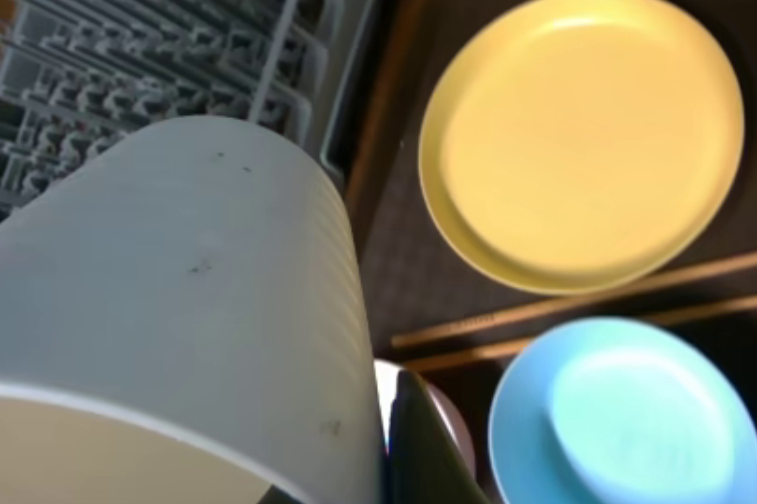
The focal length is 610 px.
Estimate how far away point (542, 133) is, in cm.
38.0
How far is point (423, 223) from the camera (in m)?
0.41
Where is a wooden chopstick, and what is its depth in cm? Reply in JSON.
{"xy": [741, 262], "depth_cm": 30.6}
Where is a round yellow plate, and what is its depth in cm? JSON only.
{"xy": [584, 133], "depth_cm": 36.5}
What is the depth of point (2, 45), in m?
0.68
